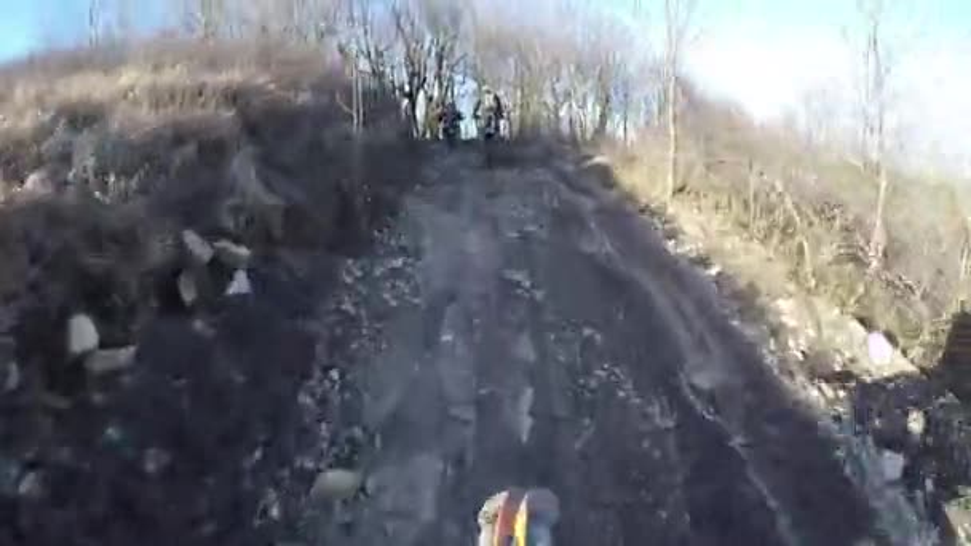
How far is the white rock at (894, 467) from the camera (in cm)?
1095.3
